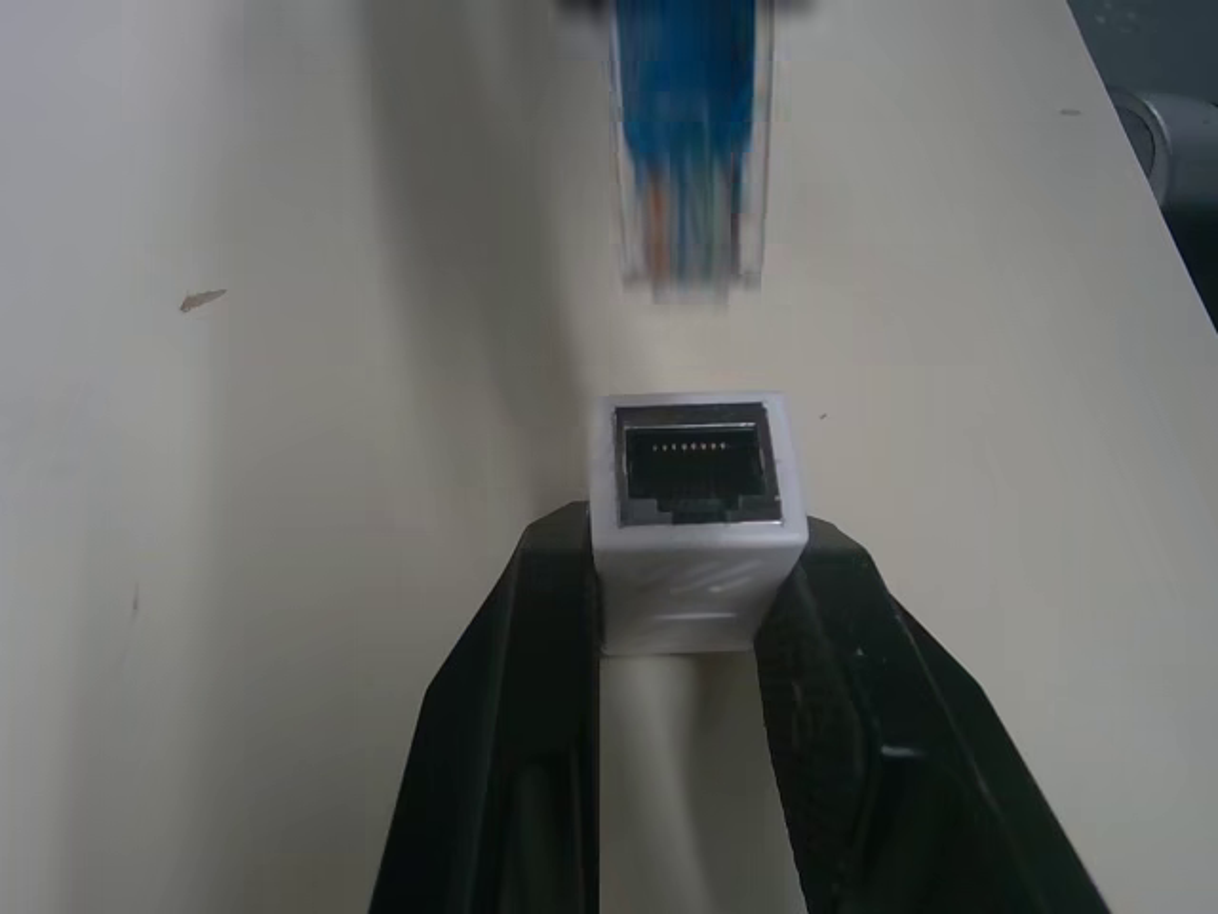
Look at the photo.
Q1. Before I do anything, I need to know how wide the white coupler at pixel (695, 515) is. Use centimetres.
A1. 2.1 centimetres

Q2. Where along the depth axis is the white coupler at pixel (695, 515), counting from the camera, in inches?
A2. 2.9 inches

